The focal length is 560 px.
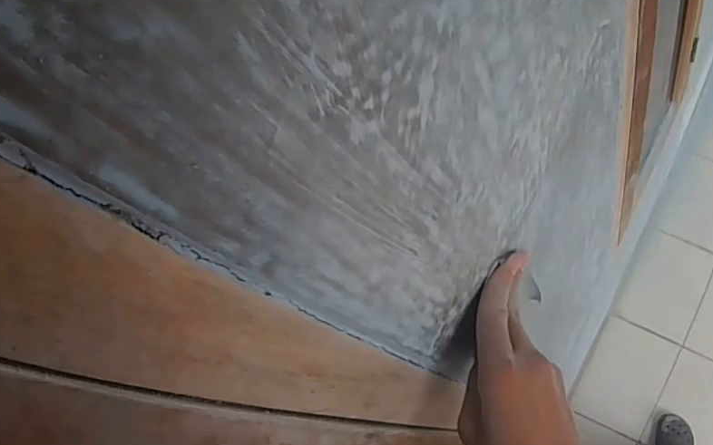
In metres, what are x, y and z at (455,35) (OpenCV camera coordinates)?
(0.037, -0.077, 0.217)

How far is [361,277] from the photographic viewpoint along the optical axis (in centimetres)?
23.9

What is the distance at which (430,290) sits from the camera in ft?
1.007

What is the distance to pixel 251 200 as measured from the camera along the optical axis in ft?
0.548

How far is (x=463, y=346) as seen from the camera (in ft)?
1.285

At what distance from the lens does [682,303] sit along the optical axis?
1.382 meters

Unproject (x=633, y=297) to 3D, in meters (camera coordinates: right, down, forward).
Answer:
(0.790, 0.207, 1.449)

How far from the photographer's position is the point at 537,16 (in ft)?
0.895

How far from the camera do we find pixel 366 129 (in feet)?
0.652

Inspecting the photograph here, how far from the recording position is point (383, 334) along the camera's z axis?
0.285 meters

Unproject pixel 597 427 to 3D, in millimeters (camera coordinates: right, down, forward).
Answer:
(657, 568, 1368)

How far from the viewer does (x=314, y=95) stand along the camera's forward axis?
16.9cm
